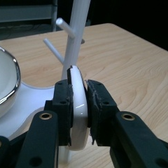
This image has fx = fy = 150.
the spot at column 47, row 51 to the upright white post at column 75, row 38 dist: 23.5 centimeters
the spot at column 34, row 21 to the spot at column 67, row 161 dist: 216.4 centimeters
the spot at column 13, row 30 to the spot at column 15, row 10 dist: 50.4 centimeters
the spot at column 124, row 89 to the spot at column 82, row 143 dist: 27.7 centimeters
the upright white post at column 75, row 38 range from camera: 19.7 centimeters
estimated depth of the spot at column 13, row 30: 187.3 centimeters
